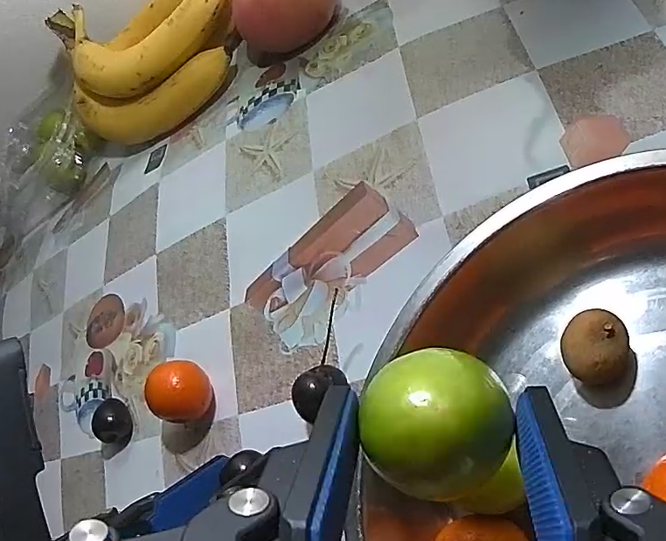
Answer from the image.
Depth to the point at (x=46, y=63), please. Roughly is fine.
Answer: around 50 cm
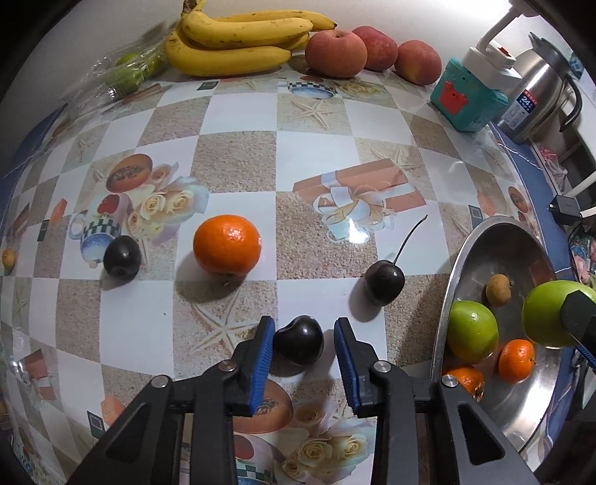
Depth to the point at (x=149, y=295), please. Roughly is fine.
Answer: around 12 cm
